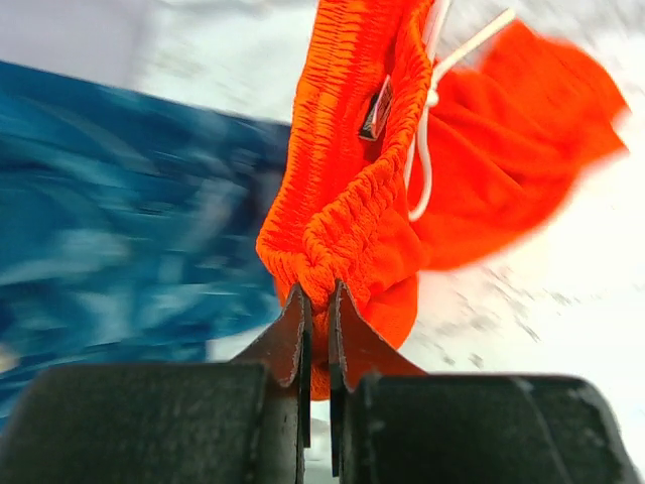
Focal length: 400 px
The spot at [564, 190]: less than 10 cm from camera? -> nope
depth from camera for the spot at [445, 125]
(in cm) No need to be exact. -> approx. 35 cm
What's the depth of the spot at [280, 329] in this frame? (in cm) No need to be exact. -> approx. 10 cm
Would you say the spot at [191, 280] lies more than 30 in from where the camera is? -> nope
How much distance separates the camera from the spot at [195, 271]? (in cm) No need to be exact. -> approx. 31 cm
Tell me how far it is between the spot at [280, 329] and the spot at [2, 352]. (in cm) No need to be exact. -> approx. 26 cm
